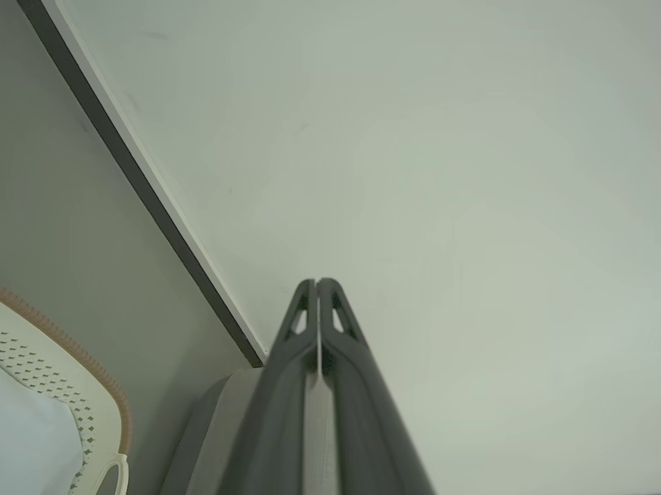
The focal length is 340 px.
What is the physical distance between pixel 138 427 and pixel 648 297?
1115 mm

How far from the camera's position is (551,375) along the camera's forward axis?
94.5 centimetres

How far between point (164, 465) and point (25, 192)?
55.2cm

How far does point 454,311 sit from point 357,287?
0.810 ft

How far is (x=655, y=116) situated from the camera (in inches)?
21.96

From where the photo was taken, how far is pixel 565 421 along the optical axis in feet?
3.513

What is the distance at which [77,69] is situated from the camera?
0.559 metres

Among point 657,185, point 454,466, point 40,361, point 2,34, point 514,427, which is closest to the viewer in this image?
point 40,361

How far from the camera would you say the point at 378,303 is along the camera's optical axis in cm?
83.9

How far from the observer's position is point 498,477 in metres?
1.329

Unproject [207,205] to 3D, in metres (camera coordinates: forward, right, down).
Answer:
(0.710, -0.263, -0.089)

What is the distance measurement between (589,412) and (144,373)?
127.1 cm

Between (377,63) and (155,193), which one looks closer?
(377,63)

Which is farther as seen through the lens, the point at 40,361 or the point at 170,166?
the point at 170,166

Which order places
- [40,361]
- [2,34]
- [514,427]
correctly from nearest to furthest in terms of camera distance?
[40,361]
[2,34]
[514,427]

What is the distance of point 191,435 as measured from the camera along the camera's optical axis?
0.615 metres

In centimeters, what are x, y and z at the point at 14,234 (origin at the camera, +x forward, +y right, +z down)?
(44.2, -45.4, -1.9)

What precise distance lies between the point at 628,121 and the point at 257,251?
0.724 m

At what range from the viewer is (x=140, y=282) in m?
0.660

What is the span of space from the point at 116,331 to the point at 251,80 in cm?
50.8

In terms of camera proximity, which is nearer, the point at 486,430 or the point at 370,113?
the point at 370,113

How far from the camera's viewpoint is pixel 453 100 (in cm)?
57.0

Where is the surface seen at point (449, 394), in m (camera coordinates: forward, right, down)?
(1.028, 0.366, 0.454)
